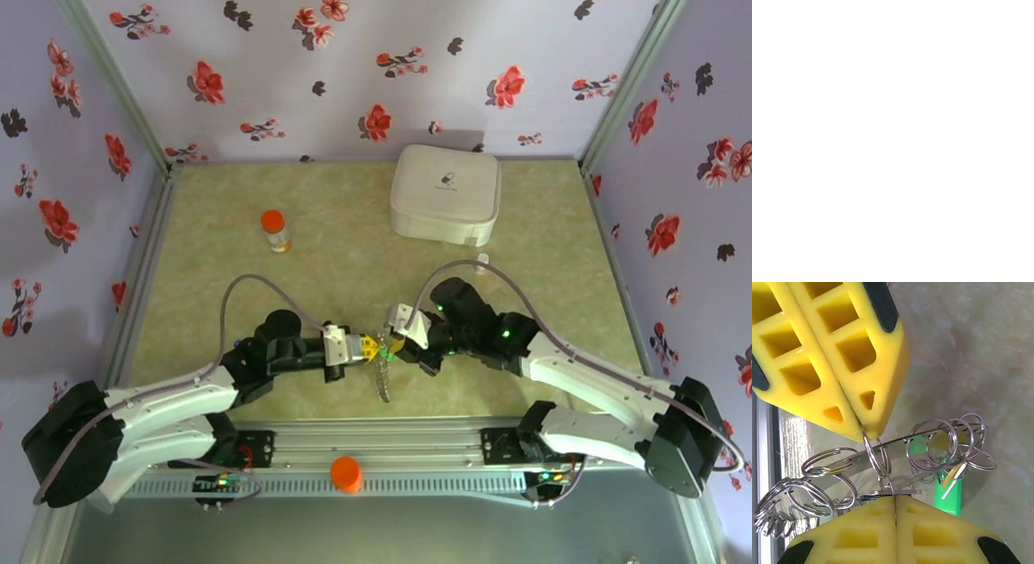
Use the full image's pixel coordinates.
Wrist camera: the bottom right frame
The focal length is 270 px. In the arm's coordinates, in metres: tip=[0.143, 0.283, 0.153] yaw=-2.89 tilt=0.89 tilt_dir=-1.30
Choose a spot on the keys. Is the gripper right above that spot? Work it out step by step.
Keys: pixel (947, 493)
Going straight down, the gripper lands at: (900, 526)
Gap right in the picture ≈ 0.039 m
Gap up in the picture ≈ 0.023 m
Picture right, in the arm's axes = (cos(yaw), sin(yaw)) = (cos(-2.89), sin(-2.89)) = (-0.969, -0.249)
Picture up, in the arm's axes = (-sin(yaw), cos(yaw)) = (0.249, -0.969)
Move = gap right × picture right + gap up × picture up = 0.039 × (-0.969, -0.249) + 0.023 × (0.249, -0.969) = (-0.032, -0.032) m
Goal = tip + move = (0.143, 0.283) + (-0.032, -0.032) = (0.111, 0.251) m
Distance to move = √((-0.032)² + (-0.032)²) = 0.045 m
Lined up (within 0.02 m)? 0.045 ≥ 0.02, so no
